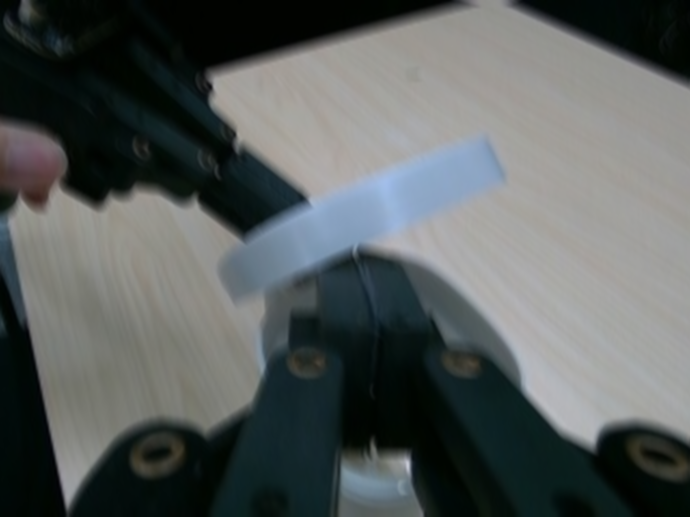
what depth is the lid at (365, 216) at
Roughly 96 mm

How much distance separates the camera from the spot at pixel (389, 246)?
Roughly 315 mm

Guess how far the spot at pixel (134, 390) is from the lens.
Roughly 241 mm

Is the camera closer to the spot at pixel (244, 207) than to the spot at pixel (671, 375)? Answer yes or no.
Yes

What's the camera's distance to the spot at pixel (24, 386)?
Roughly 291 mm

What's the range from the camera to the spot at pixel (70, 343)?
Roughly 257 mm

